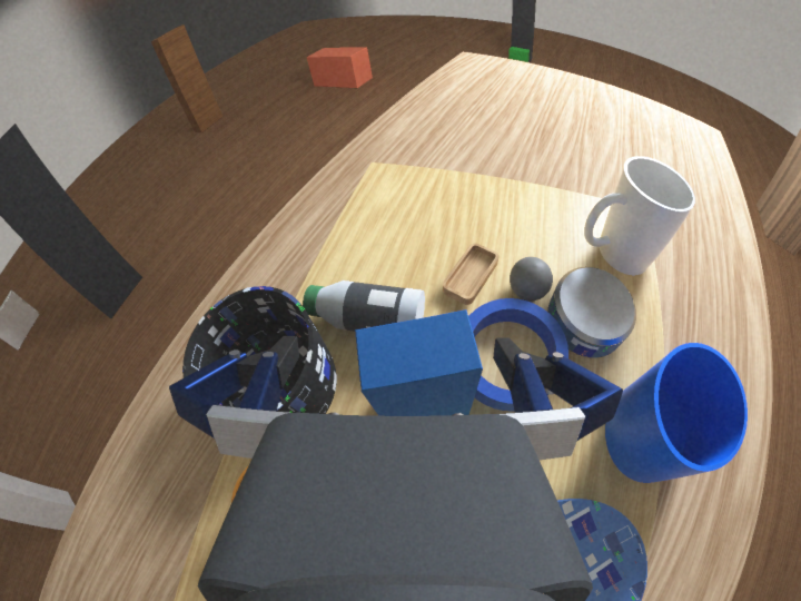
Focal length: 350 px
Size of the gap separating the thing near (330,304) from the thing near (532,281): 3.3 inches
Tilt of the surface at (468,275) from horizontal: 0 deg
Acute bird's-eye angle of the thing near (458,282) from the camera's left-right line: 55 deg
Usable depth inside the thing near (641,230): 4.0 inches
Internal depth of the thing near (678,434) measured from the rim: 3.3 inches
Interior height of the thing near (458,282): 0.3 inches
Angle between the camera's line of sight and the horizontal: 57 deg
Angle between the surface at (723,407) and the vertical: 0 deg
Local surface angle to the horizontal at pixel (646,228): 88 deg
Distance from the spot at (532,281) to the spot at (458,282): 3.1 inches
